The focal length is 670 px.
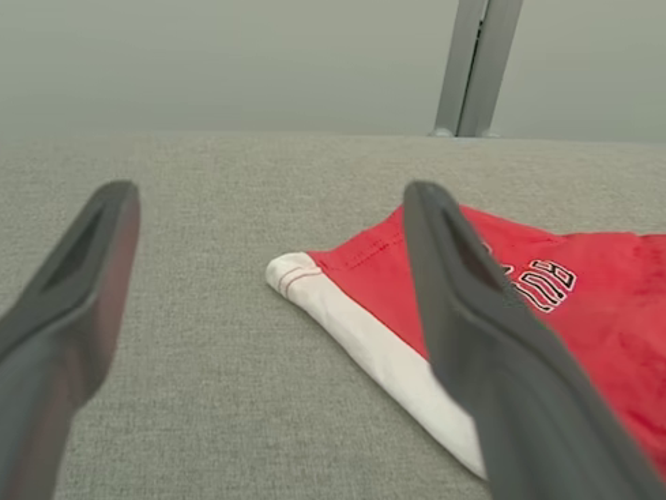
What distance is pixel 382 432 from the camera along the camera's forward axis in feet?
0.923

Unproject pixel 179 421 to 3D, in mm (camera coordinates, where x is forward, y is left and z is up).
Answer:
(270, 62, -68)

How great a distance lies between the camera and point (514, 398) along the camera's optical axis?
79 mm

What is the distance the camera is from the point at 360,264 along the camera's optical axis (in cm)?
35.2

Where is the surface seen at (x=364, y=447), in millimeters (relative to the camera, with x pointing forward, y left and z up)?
(274, -11, -76)

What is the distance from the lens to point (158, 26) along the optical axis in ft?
2.352

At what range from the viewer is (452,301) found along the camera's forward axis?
0.089m

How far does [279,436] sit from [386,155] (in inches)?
10.46

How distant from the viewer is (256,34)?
74.4 cm

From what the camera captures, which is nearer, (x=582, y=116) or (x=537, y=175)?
(x=537, y=175)

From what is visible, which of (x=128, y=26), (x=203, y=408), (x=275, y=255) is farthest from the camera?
(x=128, y=26)

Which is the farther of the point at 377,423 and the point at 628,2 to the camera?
the point at 628,2

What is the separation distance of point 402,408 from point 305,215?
5.69 inches

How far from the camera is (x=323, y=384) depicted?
0.295 metres

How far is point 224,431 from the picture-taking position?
27.0cm

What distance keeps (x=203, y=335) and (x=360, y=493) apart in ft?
0.318

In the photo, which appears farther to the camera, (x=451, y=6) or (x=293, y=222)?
(x=451, y=6)

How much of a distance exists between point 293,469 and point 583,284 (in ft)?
0.557

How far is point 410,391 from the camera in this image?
28.7 cm

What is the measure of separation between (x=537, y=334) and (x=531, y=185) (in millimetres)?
401

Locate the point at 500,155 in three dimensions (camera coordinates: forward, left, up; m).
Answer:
(0.510, -0.123, 0.071)

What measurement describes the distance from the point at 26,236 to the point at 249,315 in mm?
137

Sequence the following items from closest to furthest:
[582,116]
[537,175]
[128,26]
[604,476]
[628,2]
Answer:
[604,476] → [537,175] → [128,26] → [628,2] → [582,116]
